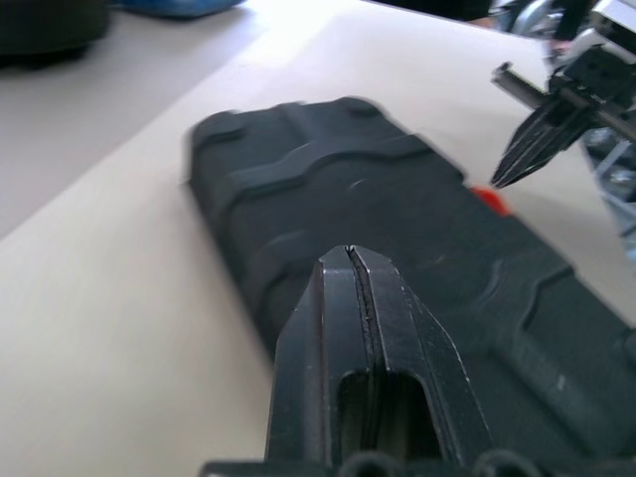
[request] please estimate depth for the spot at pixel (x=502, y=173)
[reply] 10.9 in.
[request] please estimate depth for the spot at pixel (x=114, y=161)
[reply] 10.7 in.
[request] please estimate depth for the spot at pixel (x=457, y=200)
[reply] 8.5 in.
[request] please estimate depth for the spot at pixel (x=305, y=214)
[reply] 7.5 in.
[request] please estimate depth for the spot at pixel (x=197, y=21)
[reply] 19.8 in.
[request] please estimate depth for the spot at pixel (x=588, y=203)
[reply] 12.3 in.
